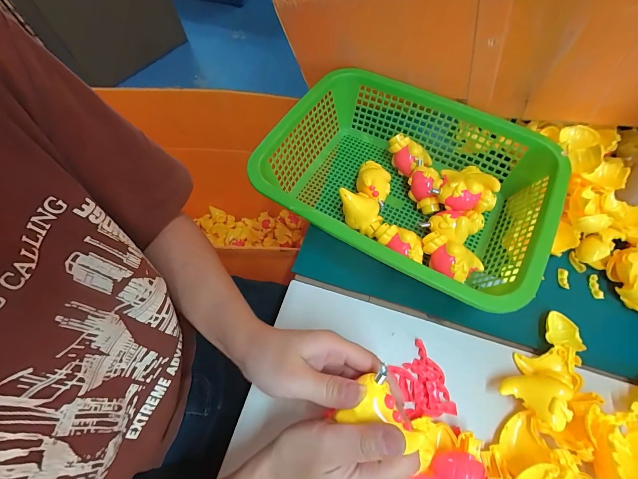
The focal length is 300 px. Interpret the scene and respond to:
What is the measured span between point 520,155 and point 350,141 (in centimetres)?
24.9

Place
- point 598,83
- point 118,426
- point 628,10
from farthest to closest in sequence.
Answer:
point 598,83 → point 628,10 → point 118,426

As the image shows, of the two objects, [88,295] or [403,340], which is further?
[403,340]

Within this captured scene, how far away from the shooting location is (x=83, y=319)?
0.214 metres

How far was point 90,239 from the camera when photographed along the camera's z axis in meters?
0.211

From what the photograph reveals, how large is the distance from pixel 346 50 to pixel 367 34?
43 mm

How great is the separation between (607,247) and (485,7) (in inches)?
13.01

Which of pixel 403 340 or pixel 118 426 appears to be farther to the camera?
pixel 403 340

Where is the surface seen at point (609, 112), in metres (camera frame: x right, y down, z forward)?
(0.370, -0.162, 0.376)

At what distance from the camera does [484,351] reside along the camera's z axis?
350 millimetres

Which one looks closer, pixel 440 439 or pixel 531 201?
pixel 440 439

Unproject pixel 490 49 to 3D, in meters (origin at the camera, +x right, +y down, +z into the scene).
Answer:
(0.214, -0.238, 0.370)

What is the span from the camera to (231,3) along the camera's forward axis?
1.850 m

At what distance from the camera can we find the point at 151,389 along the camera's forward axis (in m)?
0.270

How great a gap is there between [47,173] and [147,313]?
0.128 meters

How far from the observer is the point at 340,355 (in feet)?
0.803

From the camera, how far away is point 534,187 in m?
0.386

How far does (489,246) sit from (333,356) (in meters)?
0.284

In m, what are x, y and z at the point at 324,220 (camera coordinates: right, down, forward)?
(0.006, -0.021, 0.330)

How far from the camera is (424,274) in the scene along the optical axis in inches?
11.94

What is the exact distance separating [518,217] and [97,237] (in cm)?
45.0

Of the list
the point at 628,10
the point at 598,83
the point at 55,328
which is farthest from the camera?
the point at 598,83

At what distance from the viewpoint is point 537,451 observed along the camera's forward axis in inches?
11.39
